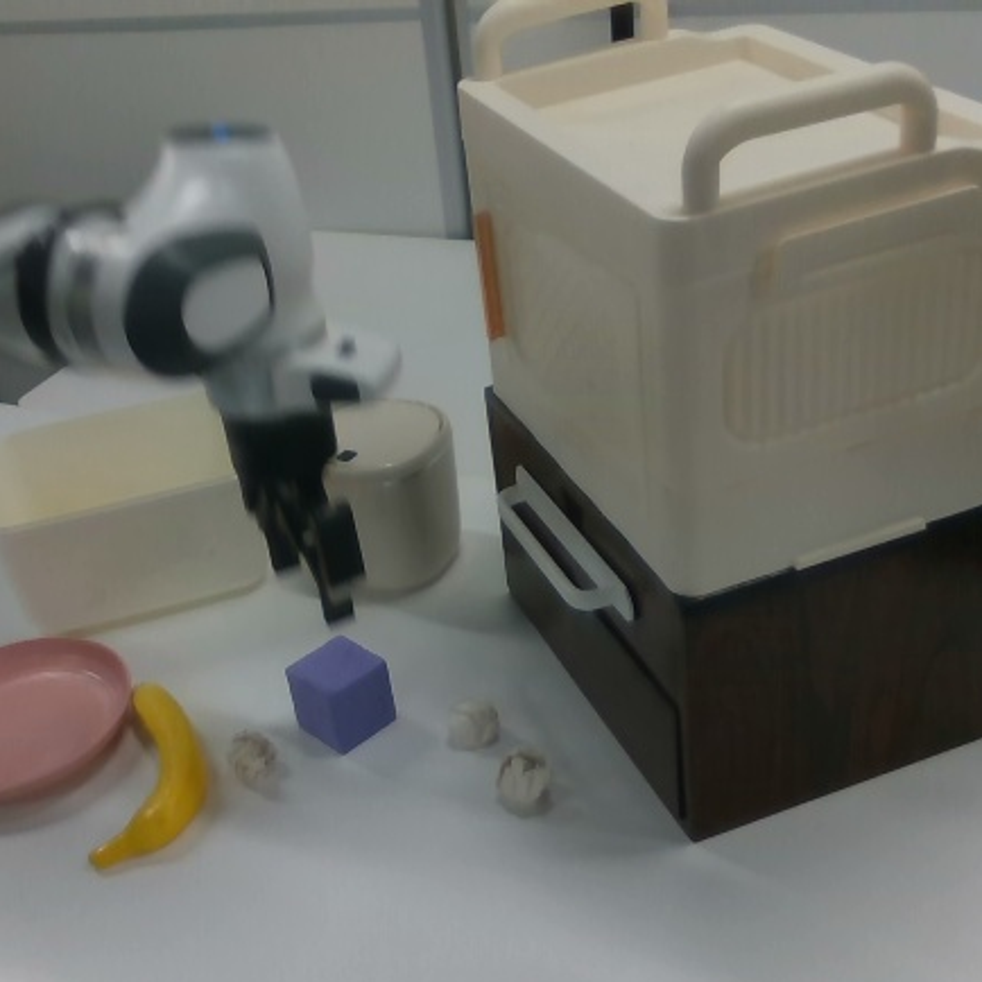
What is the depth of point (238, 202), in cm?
81.0
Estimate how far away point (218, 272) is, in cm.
78.2
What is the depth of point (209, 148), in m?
0.801
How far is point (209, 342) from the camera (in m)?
0.791
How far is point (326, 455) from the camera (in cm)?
93.0
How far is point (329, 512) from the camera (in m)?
0.909
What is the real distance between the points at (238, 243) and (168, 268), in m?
0.052
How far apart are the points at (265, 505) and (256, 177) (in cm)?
24.9
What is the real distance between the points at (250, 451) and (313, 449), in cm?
4.2
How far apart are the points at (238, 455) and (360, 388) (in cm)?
10.6
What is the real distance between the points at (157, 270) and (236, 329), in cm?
6.2
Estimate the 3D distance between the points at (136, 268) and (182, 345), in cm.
4.9
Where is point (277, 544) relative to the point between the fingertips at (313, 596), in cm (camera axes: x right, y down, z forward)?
-2.9, -3.8, 1.8
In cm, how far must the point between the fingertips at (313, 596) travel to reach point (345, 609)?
5.9
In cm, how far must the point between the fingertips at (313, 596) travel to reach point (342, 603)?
6.1
